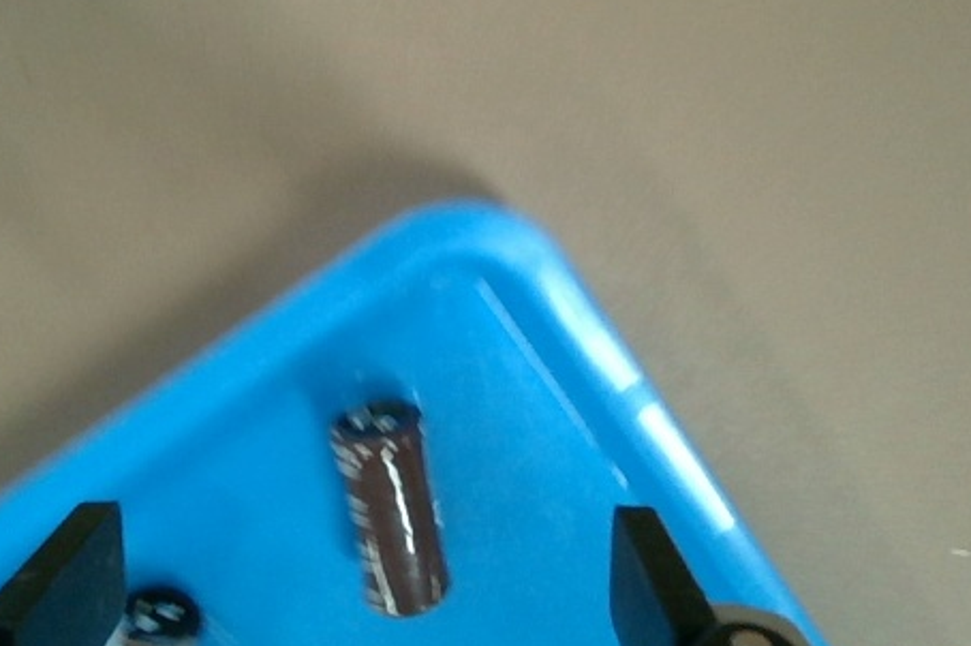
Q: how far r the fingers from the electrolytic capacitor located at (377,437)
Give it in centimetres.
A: 8.1 cm
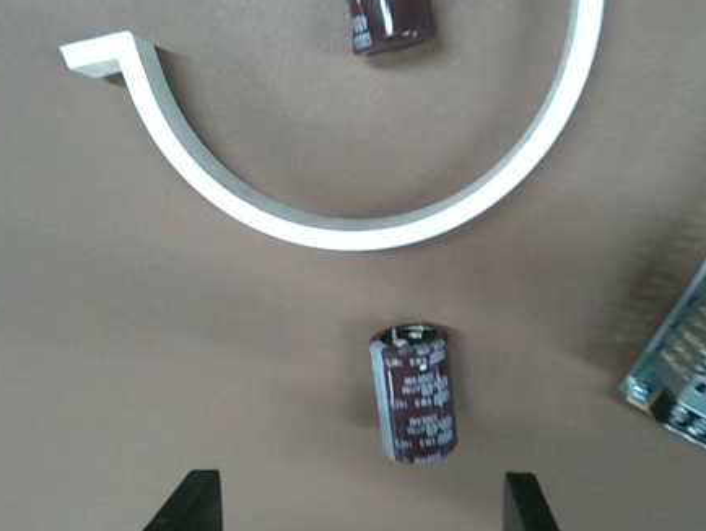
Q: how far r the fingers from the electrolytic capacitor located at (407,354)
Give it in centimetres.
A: 7.5 cm
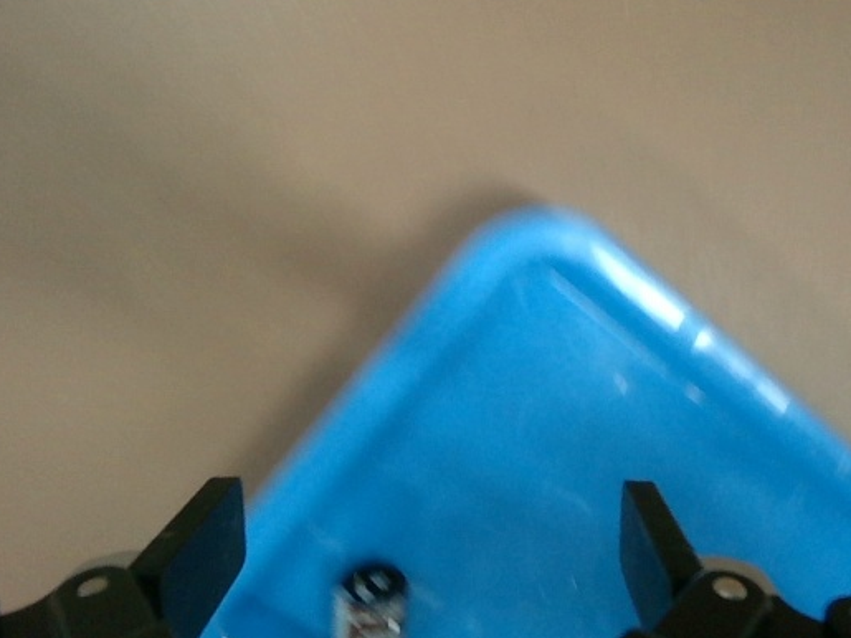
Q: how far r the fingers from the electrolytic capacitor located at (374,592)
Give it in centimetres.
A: 11.8 cm
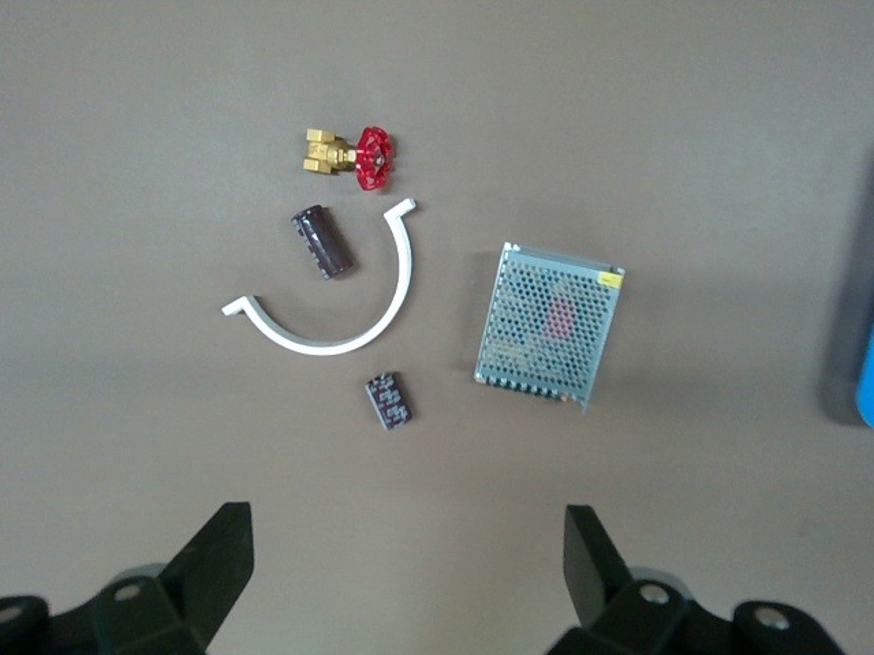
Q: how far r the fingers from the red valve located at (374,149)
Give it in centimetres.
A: 33.9 cm
